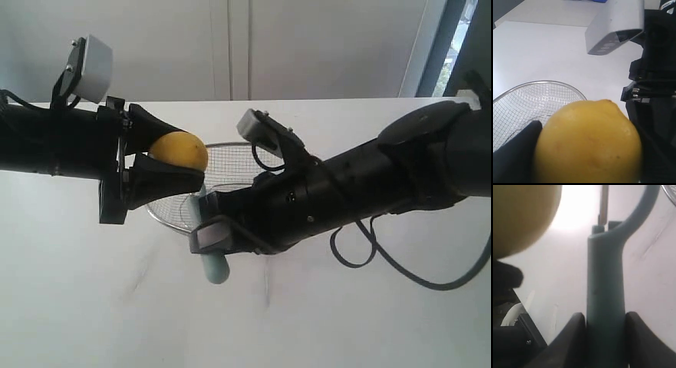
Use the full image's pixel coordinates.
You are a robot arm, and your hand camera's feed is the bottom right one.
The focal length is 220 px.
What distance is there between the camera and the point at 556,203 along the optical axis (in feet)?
0.262

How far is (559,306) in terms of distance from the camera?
0.416 m

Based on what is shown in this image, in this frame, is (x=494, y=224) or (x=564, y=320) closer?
(x=494, y=224)

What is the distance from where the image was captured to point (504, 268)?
8.1cm

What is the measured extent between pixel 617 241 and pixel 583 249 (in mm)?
282

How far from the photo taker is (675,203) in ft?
0.637

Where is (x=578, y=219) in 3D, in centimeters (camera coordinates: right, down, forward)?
(-1.2, -10.7, 41.0)

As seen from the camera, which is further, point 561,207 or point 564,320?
point 561,207

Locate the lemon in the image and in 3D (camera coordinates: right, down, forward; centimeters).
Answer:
[505,210], at (-2.2, -1.9, 6.4)

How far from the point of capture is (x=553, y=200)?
0.249 feet

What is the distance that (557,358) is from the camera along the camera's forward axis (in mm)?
79

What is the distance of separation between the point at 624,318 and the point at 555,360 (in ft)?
0.136

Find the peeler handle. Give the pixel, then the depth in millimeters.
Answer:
[606,285], 103 millimeters

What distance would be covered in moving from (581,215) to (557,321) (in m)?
0.203

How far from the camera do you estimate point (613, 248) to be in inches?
4.15

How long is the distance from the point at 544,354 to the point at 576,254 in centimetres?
32.5

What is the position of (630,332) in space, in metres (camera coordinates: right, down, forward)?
(0.020, 0.024, 0.095)

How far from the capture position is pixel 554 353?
0.082 metres

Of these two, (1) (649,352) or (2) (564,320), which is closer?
(1) (649,352)
